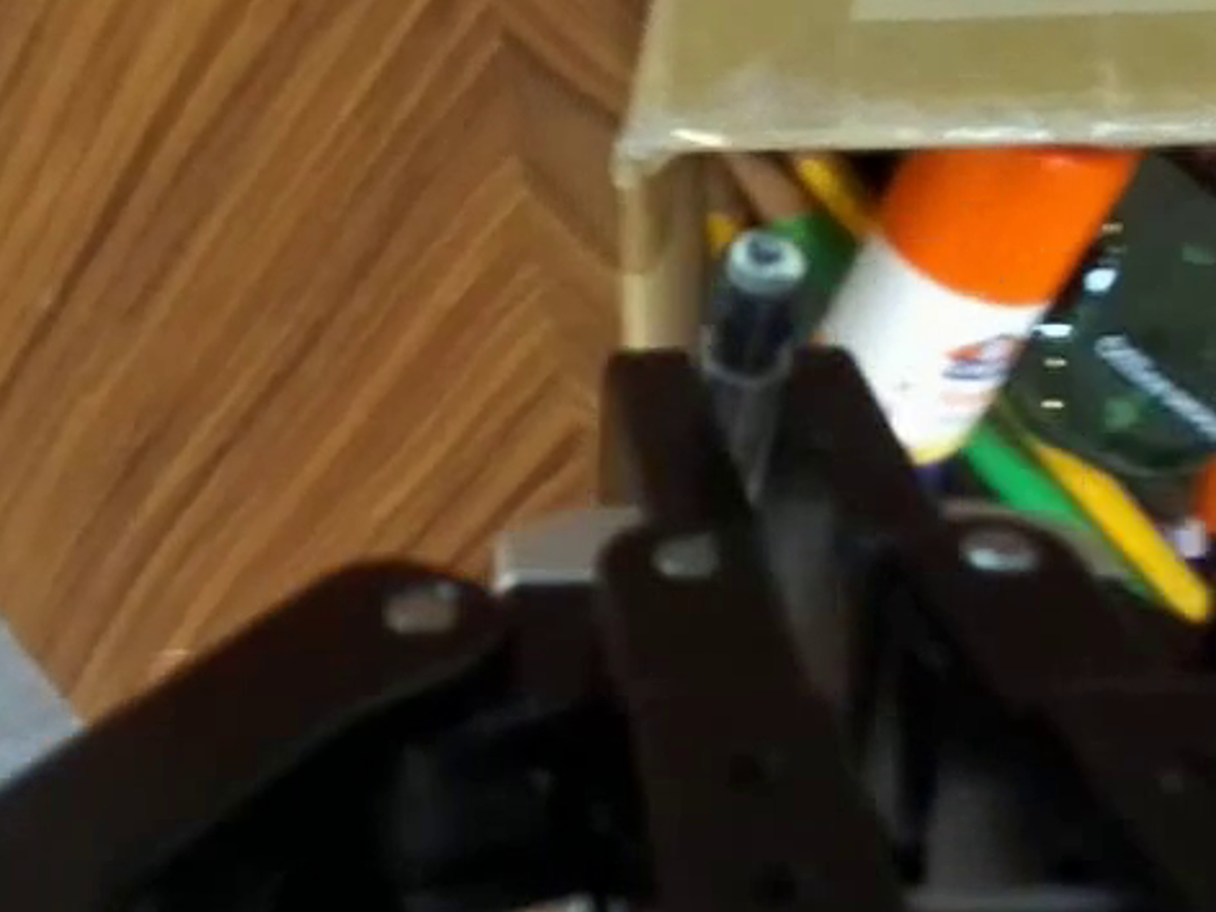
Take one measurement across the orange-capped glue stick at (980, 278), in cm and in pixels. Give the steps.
True span ≈ 2.6 cm
Edge pixels: (876, 214), (1040, 316)
Span in the image = sqrt((1040 - 876)^2 + (316 - 214)^2) = 193 px
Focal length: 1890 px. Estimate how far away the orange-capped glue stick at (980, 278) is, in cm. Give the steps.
Depth = focal length * true span / span in the image = 1890 * 2.6 / 193 = 25.5 cm
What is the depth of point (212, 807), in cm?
10.0
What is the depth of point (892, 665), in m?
0.132
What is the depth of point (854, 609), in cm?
13.9
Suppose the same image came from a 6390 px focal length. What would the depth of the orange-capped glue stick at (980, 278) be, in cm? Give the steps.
Depth = focal length * true span / span in the image = 6390 * 2.6 / 193 = 86.1 cm
